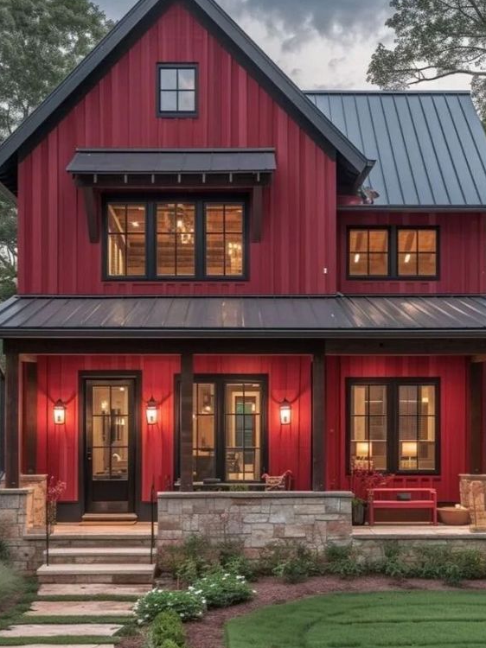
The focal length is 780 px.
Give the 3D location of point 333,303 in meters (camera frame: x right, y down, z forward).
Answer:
(1.66, -0.38, 14.28)

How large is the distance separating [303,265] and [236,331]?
2781mm

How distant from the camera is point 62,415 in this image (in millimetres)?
14596

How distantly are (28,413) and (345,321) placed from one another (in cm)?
613

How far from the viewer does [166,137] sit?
48.5 ft

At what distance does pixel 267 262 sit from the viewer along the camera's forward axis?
1465 centimetres

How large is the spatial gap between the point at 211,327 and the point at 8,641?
555cm

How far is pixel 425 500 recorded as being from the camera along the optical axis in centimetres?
1459

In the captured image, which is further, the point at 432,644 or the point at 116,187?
the point at 116,187

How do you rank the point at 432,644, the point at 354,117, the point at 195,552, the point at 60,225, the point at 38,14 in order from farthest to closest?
the point at 38,14 > the point at 354,117 > the point at 60,225 > the point at 195,552 > the point at 432,644

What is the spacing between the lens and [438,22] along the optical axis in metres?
27.4

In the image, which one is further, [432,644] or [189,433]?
[189,433]

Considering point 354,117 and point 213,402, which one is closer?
point 213,402

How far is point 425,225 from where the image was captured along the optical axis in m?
15.7

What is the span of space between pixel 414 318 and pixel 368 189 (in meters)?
3.34

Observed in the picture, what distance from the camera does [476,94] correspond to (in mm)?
28858

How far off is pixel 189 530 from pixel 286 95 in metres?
8.04

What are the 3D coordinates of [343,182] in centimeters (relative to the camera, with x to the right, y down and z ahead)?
(200, -281, 1534)

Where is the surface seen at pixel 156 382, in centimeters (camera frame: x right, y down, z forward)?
(-165, 111, 1479)

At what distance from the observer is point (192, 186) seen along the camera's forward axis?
14.2 m

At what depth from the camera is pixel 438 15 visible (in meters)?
27.3

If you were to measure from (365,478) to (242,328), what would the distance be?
13.9ft

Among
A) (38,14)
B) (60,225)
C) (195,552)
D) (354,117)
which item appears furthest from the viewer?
(38,14)
